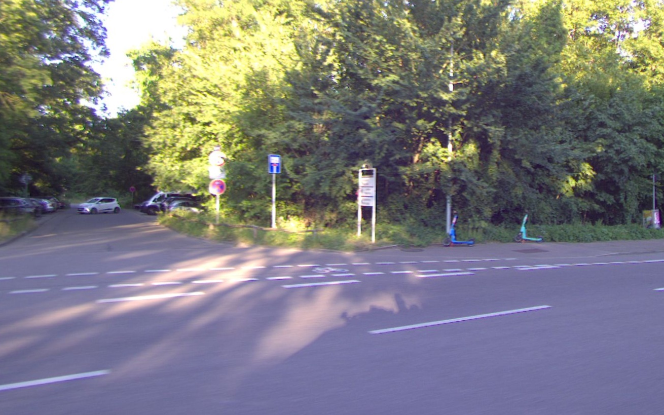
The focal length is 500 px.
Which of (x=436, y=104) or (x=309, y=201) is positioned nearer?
(x=436, y=104)

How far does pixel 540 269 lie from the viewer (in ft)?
36.4

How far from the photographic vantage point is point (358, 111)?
1559 cm

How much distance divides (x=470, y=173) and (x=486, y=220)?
357 cm

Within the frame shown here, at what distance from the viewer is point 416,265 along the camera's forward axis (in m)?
12.0

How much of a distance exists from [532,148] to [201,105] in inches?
608

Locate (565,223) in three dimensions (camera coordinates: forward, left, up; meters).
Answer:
(20.47, -10.03, -0.66)

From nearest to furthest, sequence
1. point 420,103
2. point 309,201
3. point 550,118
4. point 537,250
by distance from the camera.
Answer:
point 537,250 → point 420,103 → point 550,118 → point 309,201

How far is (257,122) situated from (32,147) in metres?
41.0

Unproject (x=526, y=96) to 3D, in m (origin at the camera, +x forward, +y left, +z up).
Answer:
(17.47, -7.09, 3.93)

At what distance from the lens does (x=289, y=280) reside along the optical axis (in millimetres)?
9698

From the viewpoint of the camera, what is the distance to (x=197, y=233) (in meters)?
20.5

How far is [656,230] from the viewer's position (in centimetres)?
2248

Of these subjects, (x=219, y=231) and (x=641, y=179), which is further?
(x=641, y=179)

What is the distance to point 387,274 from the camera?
1033 centimetres

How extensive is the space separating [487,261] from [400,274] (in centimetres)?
356

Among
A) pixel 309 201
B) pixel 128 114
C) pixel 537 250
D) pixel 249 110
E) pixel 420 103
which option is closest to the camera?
pixel 537 250

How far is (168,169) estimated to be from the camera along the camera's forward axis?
2627 centimetres

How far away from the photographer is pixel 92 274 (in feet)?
34.7

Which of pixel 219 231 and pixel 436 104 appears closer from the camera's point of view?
pixel 436 104

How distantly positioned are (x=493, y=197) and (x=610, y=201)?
8511 mm

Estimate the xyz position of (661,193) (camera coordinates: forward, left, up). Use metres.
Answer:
(25.59, -18.17, 0.75)

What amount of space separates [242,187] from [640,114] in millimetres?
18372
